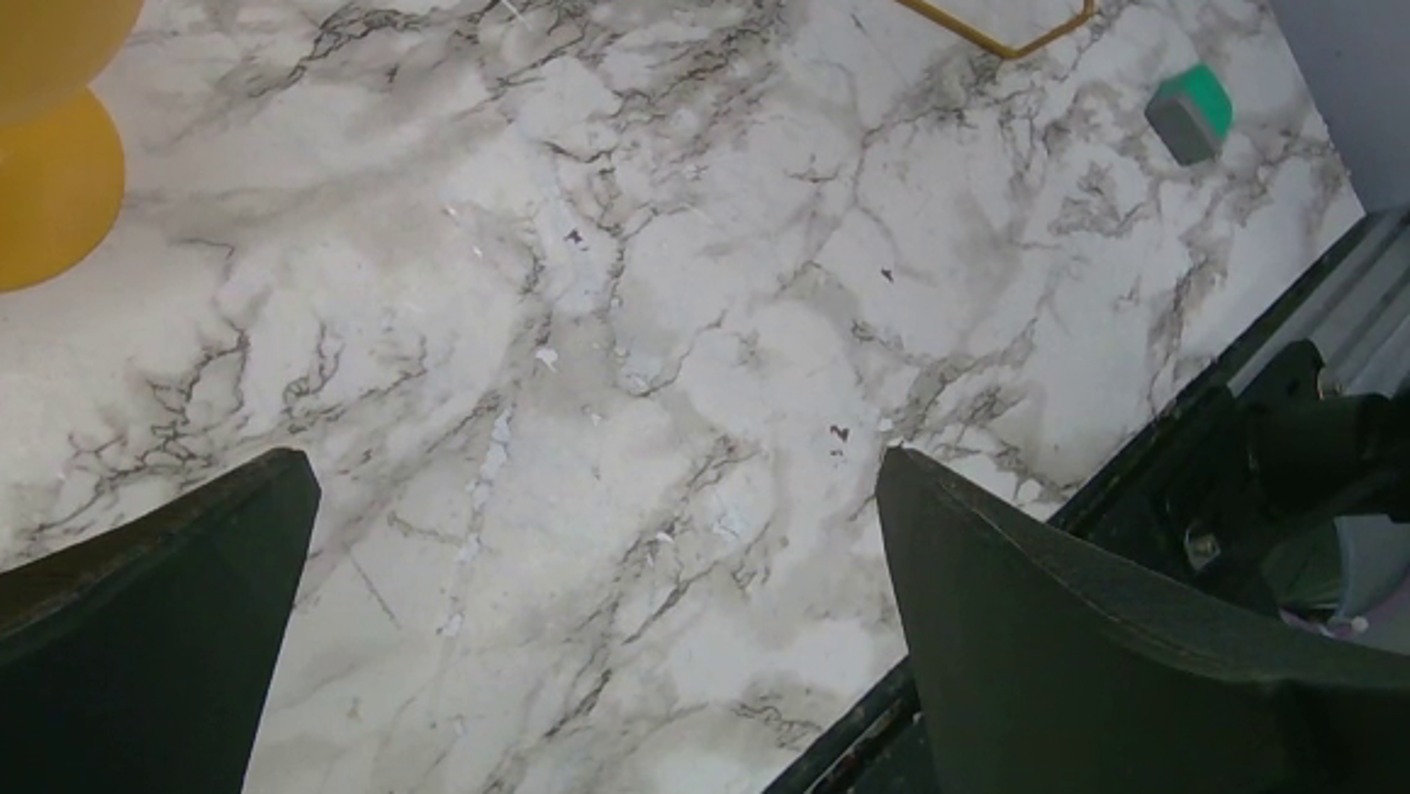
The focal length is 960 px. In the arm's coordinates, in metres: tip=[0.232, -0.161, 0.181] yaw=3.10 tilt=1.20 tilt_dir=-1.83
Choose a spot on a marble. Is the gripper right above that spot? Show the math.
Marble: at (558, 210)
Spot straight below the gripper: (354, 541)
Offset right in the picture: about 0.064 m
Offset up in the picture: about 0.121 m
Picture right, in the arm's axes = (cos(yaw), sin(yaw)) = (cos(3.10), sin(3.10)) = (-0.999, 0.042)
Picture up, in the arm's axes = (-sin(yaw), cos(yaw)) = (-0.042, -0.999)
Move = offset right * picture right + offset up * picture up = 0.064 * (-0.999, 0.042) + 0.121 * (-0.042, -0.999) = (-0.069, -0.118) m
New position = tip + move = (0.232, -0.161) + (-0.069, -0.118) = (0.163, -0.279) m
Length of the move = sqrt((-0.069)^2 + (-0.118)^2) = 0.137 m
Lined up (within 0.02 m)? 0.137 >= 0.02, so no
